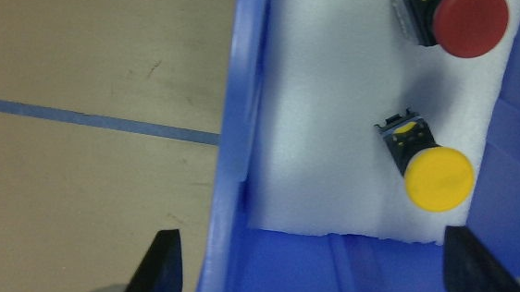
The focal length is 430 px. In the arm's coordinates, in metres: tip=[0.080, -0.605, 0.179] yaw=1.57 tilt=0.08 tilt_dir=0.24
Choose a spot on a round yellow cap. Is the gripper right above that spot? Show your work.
Round yellow cap: pixel (440, 174)
Where the gripper would land: (290, 125)
Gap right in the picture: about 0.078 m
Gap up in the picture: about -0.007 m
Picture right, in the arm's axes = (cos(yaw), sin(yaw)) = (cos(1.57), sin(1.57)) = (0.001, 1.000)
Picture up, in the arm's axes = (-sin(yaw), cos(yaw)) = (-1.000, 0.001)
Move = gap right * picture right + gap up * picture up = 0.078 * (0.001, 1.000) + (-0.007) * (-1.000, 0.001) = (0.007, 0.078) m
Goal = tip + move = (0.080, -0.605) + (0.007, 0.078) = (0.087, -0.527) m
Length of the move = sqrt(0.007^2 + 0.078^2) = 0.078 m
Lined up (within 0.02 m)? 0.078 >= 0.02, so no
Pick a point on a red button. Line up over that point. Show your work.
Red button: pixel (471, 17)
Where the gripper would land: (290, 125)
Gap right in the picture: about 0.087 m
Gap up in the picture: about 0.077 m
Picture right, in the arm's axes = (cos(yaw), sin(yaw)) = (cos(1.57), sin(1.57)) = (0.001, 1.000)
Picture up, in the arm's axes = (-sin(yaw), cos(yaw)) = (-1.000, 0.001)
Move = gap right * picture right + gap up * picture up = 0.087 * (0.001, 1.000) + 0.077 * (-1.000, 0.001) = (-0.077, 0.087) m
Goal = tip + move = (0.080, -0.605) + (-0.077, 0.087) = (0.003, -0.518) m
Length of the move = sqrt((-0.077)^2 + 0.087^2) = 0.116 m
Already lined up (within 0.02 m)? 0.116 >= 0.02, so no
